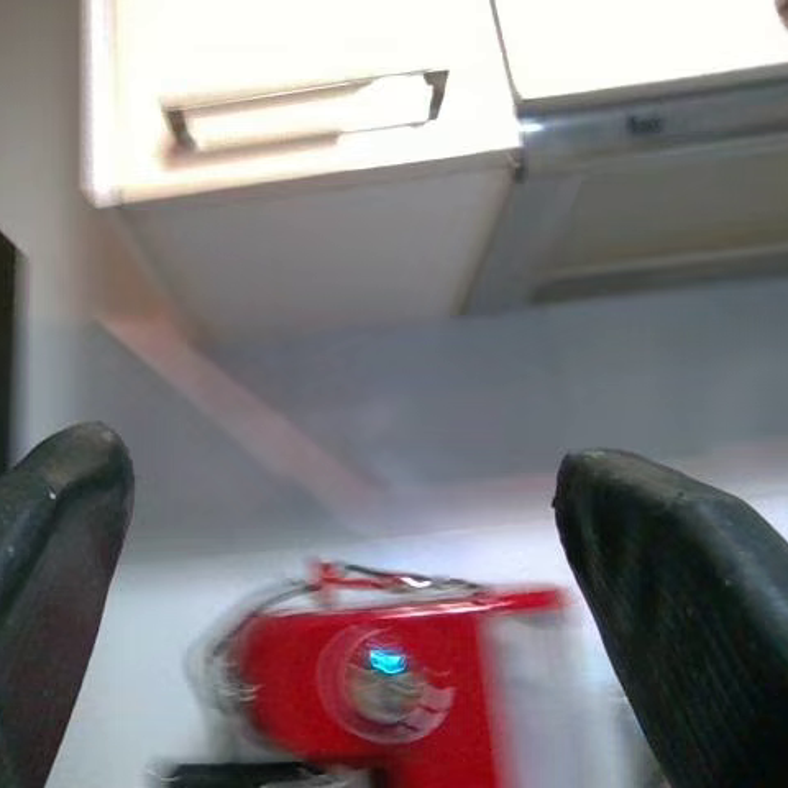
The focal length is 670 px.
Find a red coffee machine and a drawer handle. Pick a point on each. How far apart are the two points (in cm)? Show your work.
Red coffee machine: at (429, 682), depth ≈ 45.9 cm
Drawer handle: at (181, 115), depth ≈ 48.9 cm
Offset in the image plane ≈ 44.0 cm
Depth offset = 48.9 − 45.9 = 3.0 cm
Total distance = √(offset in the image plane² + depth offset²) = √(44.0² + 3.0²) = 44.1 cm
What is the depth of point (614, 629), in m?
0.08
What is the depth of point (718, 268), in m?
0.83
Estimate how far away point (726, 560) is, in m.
0.06
